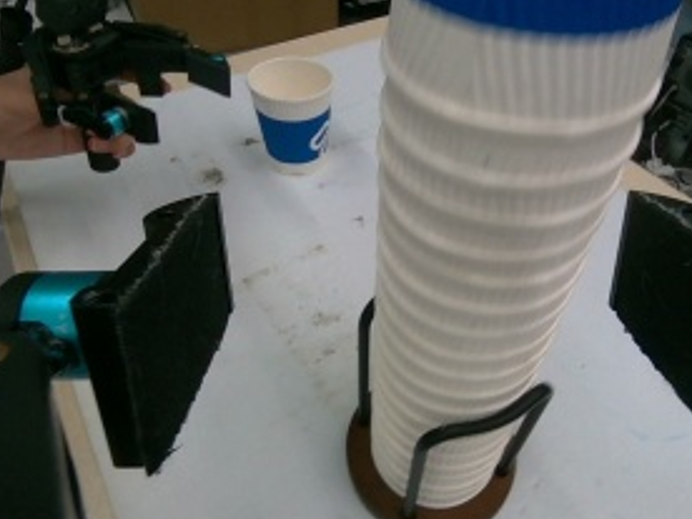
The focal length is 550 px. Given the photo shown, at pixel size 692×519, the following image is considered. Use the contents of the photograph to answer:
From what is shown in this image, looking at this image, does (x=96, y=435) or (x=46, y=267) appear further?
(x=46, y=267)

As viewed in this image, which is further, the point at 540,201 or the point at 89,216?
the point at 89,216

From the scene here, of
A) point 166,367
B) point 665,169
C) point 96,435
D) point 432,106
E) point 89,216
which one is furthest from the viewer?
point 665,169

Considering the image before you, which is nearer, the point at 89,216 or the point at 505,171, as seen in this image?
the point at 505,171

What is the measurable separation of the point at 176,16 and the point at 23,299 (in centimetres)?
209.9

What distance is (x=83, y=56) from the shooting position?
0.373 meters

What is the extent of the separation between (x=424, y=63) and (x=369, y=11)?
2.333 meters

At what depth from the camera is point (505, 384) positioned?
216 millimetres

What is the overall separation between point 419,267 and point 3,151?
38.6 cm

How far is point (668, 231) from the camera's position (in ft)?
0.294

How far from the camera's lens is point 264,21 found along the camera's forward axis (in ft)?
6.760

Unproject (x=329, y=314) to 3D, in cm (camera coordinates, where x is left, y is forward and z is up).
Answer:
(1.2, 42.6, -4.3)

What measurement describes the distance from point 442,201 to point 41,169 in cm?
52.9

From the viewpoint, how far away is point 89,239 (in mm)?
488

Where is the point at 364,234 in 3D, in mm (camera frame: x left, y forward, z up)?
(-17, 486, 22)

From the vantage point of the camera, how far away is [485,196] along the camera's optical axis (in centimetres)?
14.3

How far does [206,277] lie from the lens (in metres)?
0.100

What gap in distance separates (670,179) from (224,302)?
5.713ft

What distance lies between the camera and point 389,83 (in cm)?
14.9

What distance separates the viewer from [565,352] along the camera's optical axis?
0.397 meters

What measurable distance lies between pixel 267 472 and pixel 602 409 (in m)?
0.229

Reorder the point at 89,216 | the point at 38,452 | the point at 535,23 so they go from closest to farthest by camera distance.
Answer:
1. the point at 38,452
2. the point at 535,23
3. the point at 89,216

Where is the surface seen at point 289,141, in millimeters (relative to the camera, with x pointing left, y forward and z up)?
(52, 510, 110)
